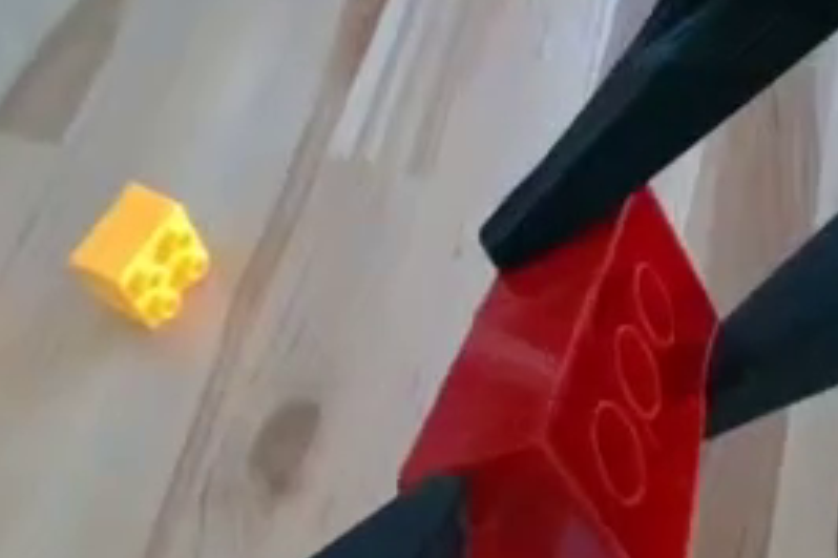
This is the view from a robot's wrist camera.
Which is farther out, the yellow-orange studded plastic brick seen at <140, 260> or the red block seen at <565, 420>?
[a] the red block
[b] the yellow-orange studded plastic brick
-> b
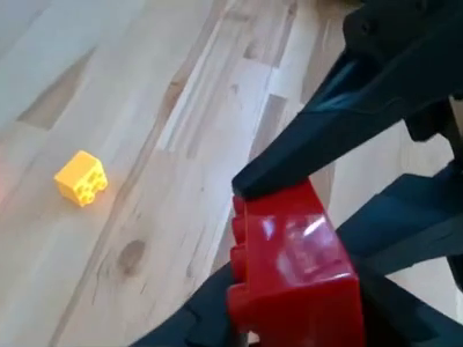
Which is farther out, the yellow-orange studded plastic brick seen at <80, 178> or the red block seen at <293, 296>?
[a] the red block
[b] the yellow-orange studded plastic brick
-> b
